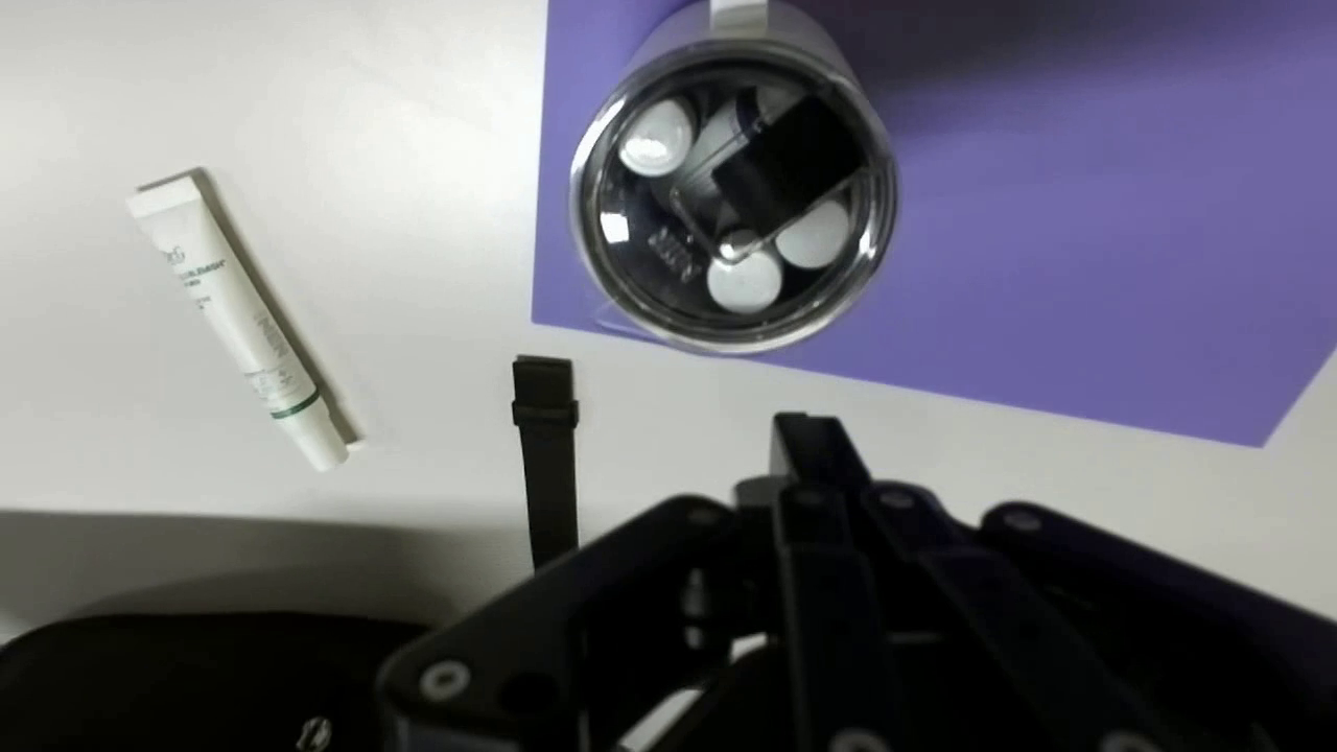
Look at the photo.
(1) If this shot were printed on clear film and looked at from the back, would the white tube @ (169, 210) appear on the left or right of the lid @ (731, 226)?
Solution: right
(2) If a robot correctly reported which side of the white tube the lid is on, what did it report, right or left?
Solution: right
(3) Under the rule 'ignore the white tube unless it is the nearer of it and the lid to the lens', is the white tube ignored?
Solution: yes
